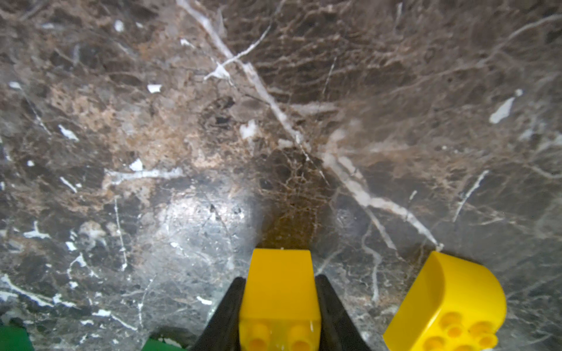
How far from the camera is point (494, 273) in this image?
10.9 centimetres

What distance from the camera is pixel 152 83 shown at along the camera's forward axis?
90 mm

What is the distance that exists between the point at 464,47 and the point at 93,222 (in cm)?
20.0

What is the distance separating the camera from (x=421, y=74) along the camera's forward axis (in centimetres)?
8.4

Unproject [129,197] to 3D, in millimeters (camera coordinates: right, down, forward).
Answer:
(-82, 12, 107)

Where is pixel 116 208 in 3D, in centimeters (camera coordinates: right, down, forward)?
(-9.1, 1.7, 10.9)

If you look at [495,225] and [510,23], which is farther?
[495,225]

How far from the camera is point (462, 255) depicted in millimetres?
107

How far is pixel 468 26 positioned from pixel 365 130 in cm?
5.2

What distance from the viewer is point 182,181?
0.103 meters

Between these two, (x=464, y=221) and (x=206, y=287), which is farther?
(x=206, y=287)

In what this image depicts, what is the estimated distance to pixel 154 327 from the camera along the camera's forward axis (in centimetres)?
13.3

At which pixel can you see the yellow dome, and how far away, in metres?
(446, 304), 0.094 metres

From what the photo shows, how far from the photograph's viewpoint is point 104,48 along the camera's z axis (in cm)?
8.7

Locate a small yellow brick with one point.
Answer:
[279,297]

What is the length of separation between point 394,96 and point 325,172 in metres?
0.043

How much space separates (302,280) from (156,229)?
0.280ft

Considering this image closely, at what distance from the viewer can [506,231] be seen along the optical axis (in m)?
0.102
